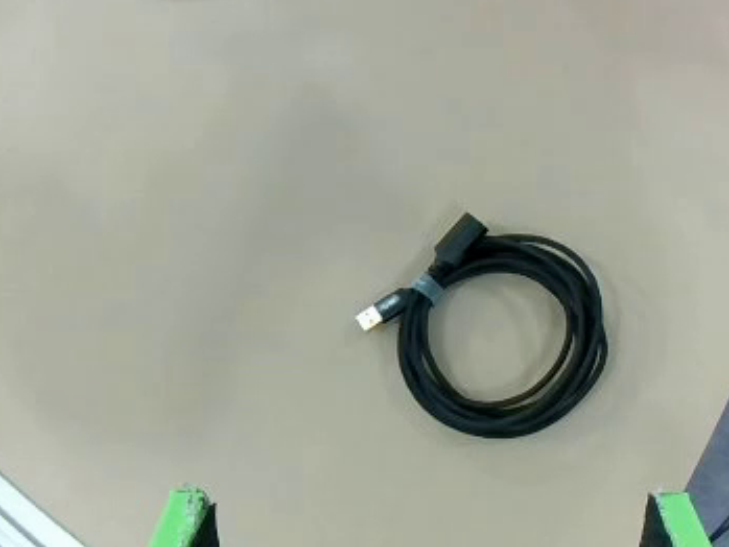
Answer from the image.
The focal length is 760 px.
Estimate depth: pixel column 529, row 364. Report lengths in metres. 0.44 metres
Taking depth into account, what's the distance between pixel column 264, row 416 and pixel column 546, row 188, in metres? 0.23 metres
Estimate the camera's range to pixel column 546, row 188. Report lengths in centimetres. 48 centimetres
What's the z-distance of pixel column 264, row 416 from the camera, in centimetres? 46 centimetres
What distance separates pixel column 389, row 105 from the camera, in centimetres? 51 centimetres
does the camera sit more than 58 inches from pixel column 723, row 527 No
